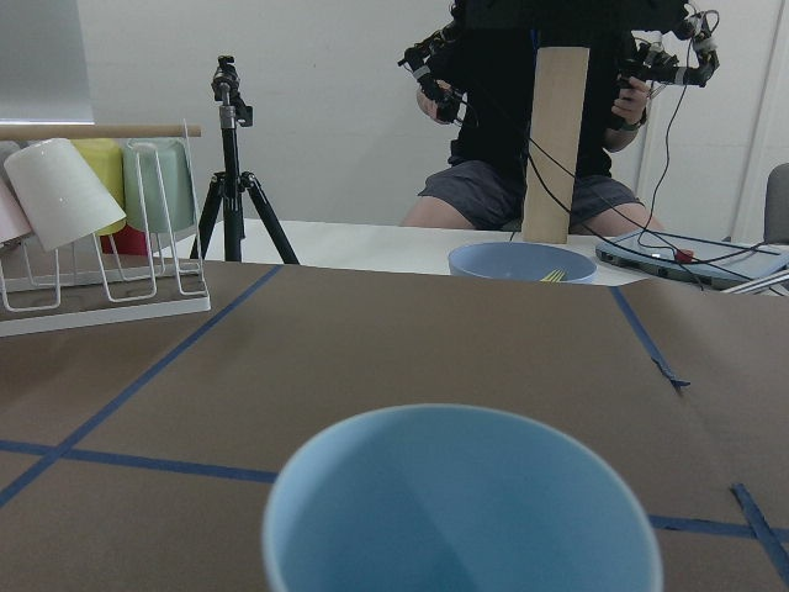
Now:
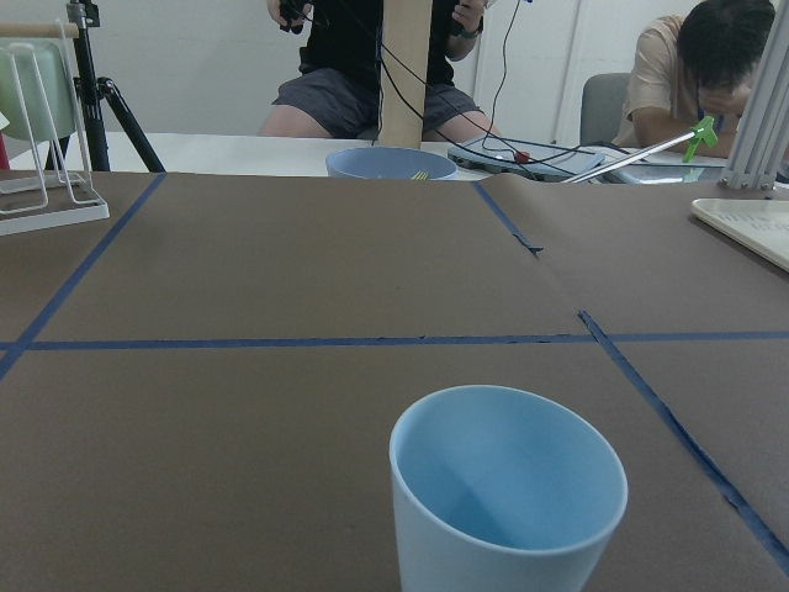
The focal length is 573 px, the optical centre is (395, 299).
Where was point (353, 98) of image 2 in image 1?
[499, 189]
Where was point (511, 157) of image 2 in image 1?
[670, 255]
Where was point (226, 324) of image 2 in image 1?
[272, 451]
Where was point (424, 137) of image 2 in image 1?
[572, 230]
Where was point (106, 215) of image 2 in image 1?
[207, 307]
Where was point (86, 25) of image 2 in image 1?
[237, 125]
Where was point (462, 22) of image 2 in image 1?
[624, 116]
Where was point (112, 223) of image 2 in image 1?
[209, 317]
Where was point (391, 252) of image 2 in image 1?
[491, 371]
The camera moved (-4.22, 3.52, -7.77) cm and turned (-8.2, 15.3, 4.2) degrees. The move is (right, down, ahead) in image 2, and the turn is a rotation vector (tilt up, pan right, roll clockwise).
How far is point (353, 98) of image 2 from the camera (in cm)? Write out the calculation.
Same point in image 1: (499, 189)
Lens distortion: small
With the camera's turn undone = (499, 189) rotated by (8.2, -15.3, -4.2) degrees = (334, 100)
Disparity in x = 334 − 353 = -19 px
Pixels from centre = 334 − 395 = -61 px
Depth = (focal length × move right − pixels from centre × move ahead) ÷ disparity = (573 × (-4.22) − (-61) × (-7.77)) ÷ (-19) = (-2418.06 − 473.97) ÷ (-19) = -2892.03 ÷ (-19) = 152.2 cm
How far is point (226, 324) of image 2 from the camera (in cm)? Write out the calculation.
Same point in image 1: (272, 451)
Lens distortion: small
With the camera's turn undone = (272, 451) rotated by (8.2, -15.3, -4.2) degrees = (114, 391)
Disparity in x = 114 − 226 = -112 px
Pixels from centre = 114 − 395 = -281 px
Depth = (focal length × move right − pixels from centre × move ahead) ÷ disparity = (573 × (-4.22) − (-281) × (-7.77)) ÷ (-112) = (-2418.06 − 2183.37) ÷ (-112) = -4601.43 ÷ (-112) = 41.1 cm
